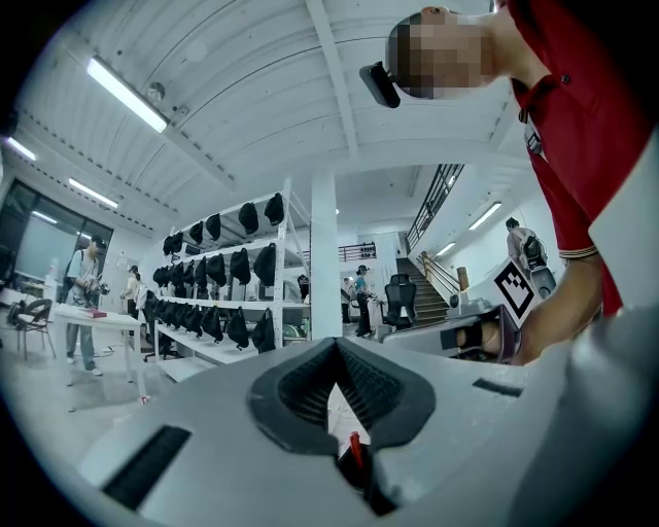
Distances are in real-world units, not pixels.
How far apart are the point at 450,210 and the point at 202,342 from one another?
207.52 inches

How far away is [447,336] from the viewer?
126 mm

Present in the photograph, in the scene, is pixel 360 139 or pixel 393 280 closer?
pixel 360 139

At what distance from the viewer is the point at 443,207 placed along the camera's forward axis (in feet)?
10.89

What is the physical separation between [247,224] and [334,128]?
1.53 m

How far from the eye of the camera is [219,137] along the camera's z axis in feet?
4.54

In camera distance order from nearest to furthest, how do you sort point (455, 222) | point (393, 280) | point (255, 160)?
1. point (255, 160)
2. point (393, 280)
3. point (455, 222)

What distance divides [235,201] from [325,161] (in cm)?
182.3

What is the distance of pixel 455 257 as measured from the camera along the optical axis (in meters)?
4.54

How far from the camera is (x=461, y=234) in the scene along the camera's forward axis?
4184mm

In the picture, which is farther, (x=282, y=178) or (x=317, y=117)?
(x=282, y=178)

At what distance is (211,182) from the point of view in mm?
2067

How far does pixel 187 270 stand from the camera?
1.20 meters

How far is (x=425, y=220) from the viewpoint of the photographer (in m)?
4.73

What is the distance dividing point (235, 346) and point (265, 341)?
65.8 centimetres

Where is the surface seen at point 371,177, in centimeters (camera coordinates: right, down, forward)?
(105.6, -223.1, 371.7)

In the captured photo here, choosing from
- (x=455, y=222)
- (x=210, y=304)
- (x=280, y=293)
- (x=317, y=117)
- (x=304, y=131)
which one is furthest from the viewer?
(x=455, y=222)

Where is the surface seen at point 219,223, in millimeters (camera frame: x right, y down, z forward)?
(-1031, -360, 1247)

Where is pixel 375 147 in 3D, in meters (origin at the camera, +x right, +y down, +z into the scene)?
(0.580, -1.502, 1.722)

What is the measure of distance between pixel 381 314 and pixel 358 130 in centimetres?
296.5

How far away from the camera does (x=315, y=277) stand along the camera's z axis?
139.5 centimetres

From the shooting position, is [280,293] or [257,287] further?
[257,287]

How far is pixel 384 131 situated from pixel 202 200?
3.31m
